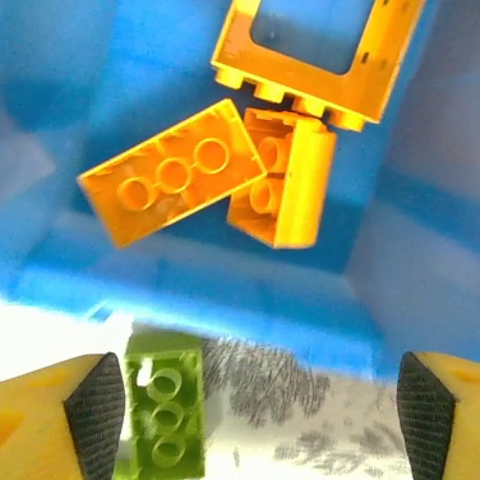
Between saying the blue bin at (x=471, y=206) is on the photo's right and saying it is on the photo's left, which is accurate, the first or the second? the first
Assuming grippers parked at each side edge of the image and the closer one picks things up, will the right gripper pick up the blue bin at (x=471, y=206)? yes
